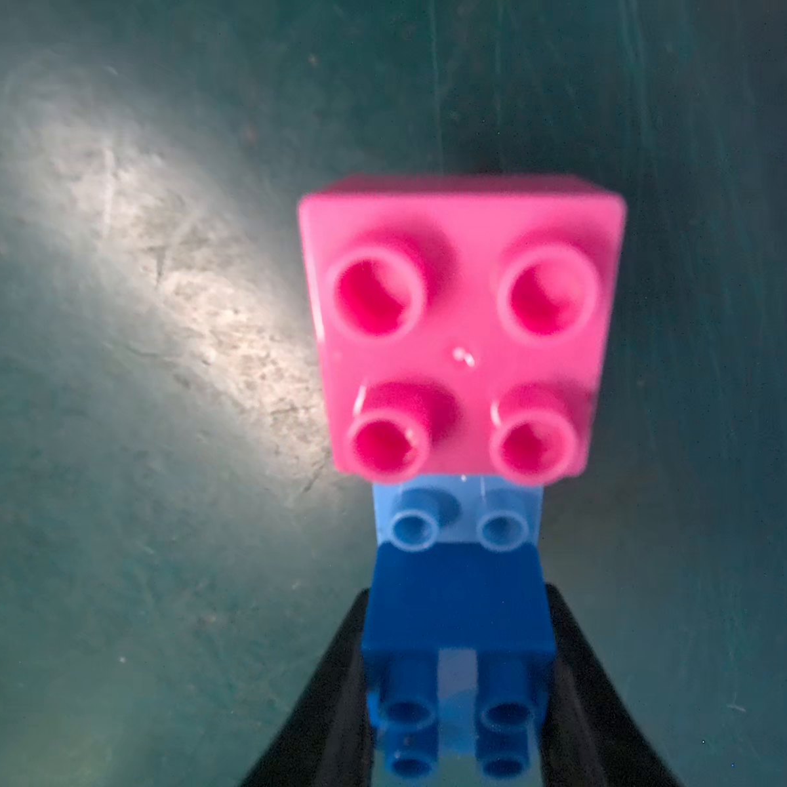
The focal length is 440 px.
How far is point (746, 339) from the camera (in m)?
0.095
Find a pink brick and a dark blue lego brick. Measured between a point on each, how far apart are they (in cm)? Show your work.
Pink brick: pixel (463, 274), depth ≈ 5.4 cm
Dark blue lego brick: pixel (432, 662), depth ≈ 6.9 cm
Offset in the image plane ≈ 5.3 cm
Depth offset = 6.9 - 5.4 = 1.5 cm
Distance = sqrt(offset in the image plane^2 + depth offset^2) = sqrt(5.3^2 + 1.5^2) = 5.5 cm
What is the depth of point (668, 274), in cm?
9.0
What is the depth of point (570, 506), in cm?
11.1
